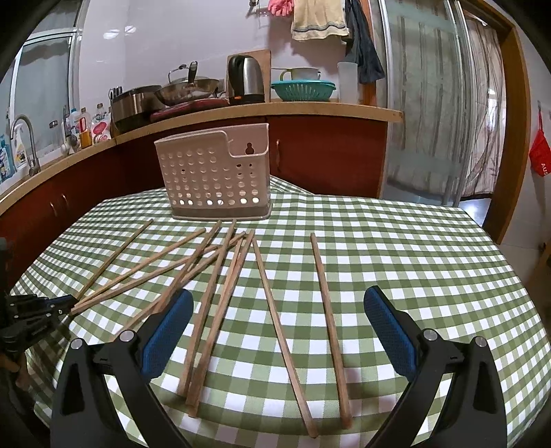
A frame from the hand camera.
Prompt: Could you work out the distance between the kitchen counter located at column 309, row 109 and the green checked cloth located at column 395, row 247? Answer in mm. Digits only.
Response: 455

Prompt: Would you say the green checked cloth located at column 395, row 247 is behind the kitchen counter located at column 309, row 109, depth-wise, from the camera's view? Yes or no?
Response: No

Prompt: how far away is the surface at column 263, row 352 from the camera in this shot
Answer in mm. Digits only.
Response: 155

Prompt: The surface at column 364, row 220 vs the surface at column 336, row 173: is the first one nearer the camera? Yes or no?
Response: Yes

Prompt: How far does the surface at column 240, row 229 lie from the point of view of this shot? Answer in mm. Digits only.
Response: 316

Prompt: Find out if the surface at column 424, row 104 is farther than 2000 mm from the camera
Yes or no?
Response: No

